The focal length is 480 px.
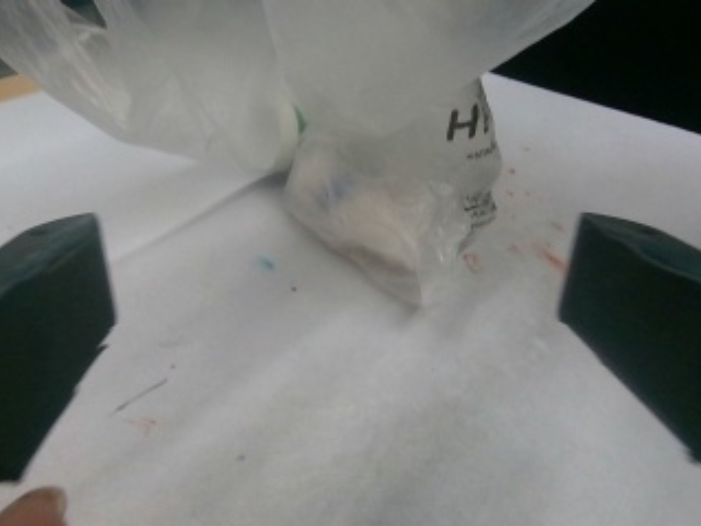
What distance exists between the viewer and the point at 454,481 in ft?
0.55

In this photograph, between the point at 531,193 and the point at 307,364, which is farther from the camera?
the point at 531,193

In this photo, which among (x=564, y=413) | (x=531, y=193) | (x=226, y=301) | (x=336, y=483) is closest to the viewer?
(x=336, y=483)

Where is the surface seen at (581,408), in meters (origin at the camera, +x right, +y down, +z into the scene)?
(0.090, 0.057, 0.194)

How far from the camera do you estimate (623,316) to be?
7.8 centimetres

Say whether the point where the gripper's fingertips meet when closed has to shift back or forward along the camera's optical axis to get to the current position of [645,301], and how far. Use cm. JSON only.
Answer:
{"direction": "back", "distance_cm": 3.4}

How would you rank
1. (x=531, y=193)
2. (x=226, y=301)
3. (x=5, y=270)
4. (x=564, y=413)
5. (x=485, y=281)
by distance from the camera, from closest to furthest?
(x=5, y=270) → (x=564, y=413) → (x=226, y=301) → (x=485, y=281) → (x=531, y=193)

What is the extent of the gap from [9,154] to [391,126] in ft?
0.80

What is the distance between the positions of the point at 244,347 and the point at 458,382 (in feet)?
0.29

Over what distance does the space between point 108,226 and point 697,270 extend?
0.810 feet

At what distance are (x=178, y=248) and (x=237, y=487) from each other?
0.411 ft

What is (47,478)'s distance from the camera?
0.490ft

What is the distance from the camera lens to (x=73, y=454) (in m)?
0.16

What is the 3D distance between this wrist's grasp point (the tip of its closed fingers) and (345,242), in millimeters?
137

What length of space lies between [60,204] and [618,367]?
27.1 centimetres

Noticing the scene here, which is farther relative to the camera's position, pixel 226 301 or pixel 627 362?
pixel 226 301

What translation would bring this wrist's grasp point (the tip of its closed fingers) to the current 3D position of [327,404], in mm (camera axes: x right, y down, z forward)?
(-5, 59, 74)

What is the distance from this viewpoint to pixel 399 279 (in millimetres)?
234

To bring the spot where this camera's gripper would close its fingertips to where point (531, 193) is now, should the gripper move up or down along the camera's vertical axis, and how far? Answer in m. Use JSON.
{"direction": "up", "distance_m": 0.038}

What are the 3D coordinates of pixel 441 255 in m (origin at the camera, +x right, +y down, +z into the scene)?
(0.046, -0.004, 0.247)

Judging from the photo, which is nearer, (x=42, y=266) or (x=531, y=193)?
(x=42, y=266)

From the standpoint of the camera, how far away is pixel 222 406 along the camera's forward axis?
17.6cm

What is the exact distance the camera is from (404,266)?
0.778 feet

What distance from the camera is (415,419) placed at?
0.18 metres

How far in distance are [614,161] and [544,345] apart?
0.19m

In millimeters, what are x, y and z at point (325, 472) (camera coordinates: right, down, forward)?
(-9, 72, 163)

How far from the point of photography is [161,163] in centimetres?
28.8
